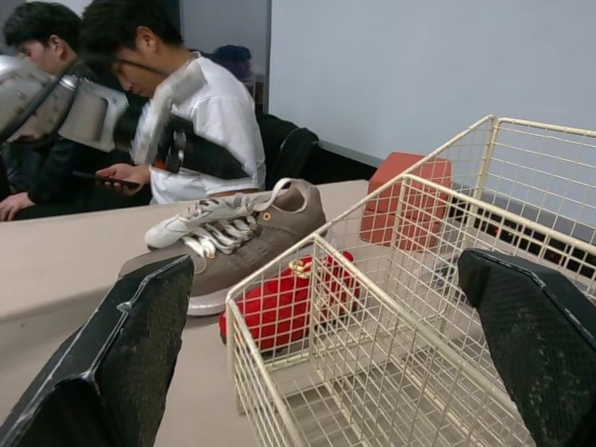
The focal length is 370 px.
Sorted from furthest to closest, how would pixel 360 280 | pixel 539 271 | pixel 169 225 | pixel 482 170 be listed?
pixel 169 225 > pixel 482 170 > pixel 360 280 > pixel 539 271

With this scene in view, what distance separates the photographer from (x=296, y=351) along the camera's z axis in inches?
12.56

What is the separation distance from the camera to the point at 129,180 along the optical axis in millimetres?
968

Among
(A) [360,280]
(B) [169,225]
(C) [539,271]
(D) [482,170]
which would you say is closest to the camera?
(C) [539,271]

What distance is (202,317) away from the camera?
371 mm

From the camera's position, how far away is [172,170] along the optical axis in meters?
0.34

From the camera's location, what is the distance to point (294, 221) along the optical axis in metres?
0.41

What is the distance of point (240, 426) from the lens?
0.26m

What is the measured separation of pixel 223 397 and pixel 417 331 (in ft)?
0.59

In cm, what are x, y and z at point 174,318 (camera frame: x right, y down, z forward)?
(-2.9, 2.2, 8.5)

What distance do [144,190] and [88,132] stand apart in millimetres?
723

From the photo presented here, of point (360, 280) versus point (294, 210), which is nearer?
point (360, 280)

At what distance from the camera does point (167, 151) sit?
1.061ft

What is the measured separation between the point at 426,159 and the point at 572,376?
0.22 m

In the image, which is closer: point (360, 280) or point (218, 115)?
point (360, 280)

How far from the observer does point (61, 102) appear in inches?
11.57

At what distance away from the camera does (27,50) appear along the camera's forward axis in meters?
1.04

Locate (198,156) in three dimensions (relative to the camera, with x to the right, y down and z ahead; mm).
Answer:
(-93, -65, 341)

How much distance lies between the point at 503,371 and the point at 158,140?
30.2 centimetres

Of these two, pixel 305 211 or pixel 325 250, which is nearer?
pixel 325 250

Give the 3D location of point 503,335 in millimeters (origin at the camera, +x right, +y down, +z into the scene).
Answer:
(46, 24, 80)

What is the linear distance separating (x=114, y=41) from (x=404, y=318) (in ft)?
3.00

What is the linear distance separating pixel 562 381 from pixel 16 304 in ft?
1.50
